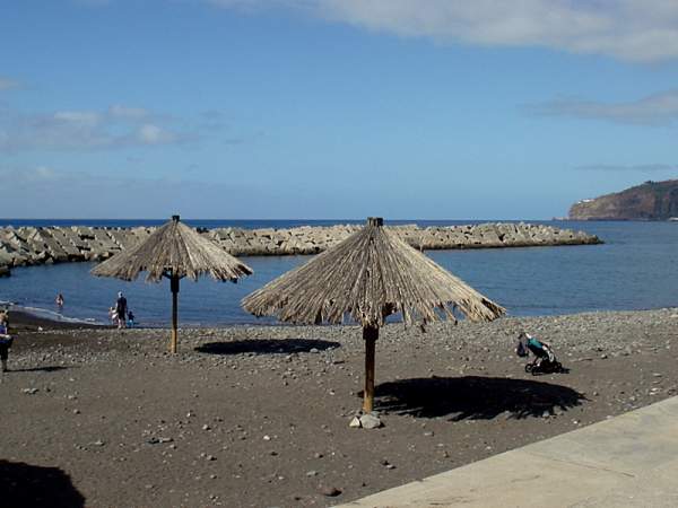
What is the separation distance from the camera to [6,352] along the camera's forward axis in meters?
13.8

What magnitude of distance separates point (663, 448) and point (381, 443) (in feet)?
10.4

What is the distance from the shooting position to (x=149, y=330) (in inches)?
850

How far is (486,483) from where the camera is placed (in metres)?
6.38

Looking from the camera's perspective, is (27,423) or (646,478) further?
(27,423)

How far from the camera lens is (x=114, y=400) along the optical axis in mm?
11547

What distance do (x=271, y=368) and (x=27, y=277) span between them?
32178 millimetres

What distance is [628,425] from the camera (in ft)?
27.3

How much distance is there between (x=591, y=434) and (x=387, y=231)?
3.99 meters

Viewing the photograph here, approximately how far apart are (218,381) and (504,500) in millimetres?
7745

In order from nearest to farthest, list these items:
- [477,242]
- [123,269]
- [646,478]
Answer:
[646,478], [123,269], [477,242]

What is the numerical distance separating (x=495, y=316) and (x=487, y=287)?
96.8ft

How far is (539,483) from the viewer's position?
637 cm

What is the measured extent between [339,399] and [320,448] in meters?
2.44

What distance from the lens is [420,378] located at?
13.1 metres

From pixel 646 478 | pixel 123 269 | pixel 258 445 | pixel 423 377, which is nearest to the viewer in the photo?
pixel 646 478

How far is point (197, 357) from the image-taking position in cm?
1580

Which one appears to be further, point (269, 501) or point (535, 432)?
point (535, 432)

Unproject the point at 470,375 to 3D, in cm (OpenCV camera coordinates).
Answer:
(217, 200, 1334)

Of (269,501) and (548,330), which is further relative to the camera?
(548,330)

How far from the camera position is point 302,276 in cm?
1066

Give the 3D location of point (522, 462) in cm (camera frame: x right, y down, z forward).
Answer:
(158, 179, 697)

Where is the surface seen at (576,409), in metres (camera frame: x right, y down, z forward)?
(3.15, 2.06, 10.73)
